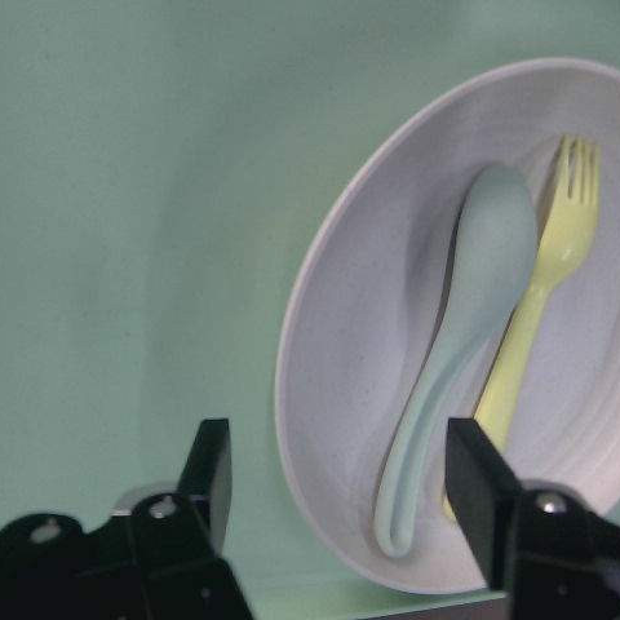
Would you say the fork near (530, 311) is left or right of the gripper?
Hmm, right.
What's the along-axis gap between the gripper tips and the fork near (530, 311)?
3 inches from the fingertips.
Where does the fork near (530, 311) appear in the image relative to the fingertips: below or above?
The fork near (530, 311) appears above the fingertips in the image.
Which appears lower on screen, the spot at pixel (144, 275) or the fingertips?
In the shot, the fingertips appear lower than the spot at pixel (144, 275).
